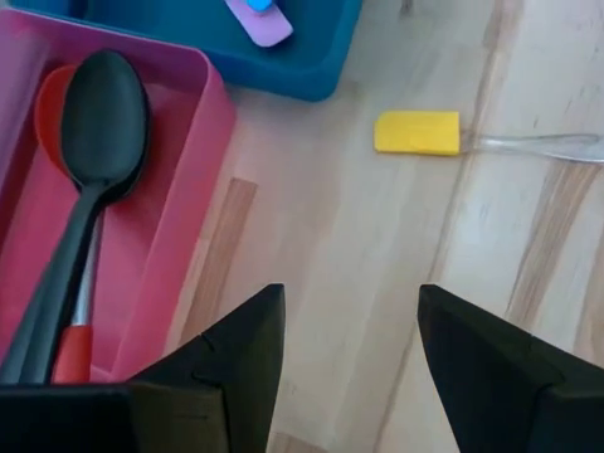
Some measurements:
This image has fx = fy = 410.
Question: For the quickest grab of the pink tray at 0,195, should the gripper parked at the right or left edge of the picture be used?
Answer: left

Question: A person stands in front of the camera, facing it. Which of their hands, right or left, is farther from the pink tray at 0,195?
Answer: left

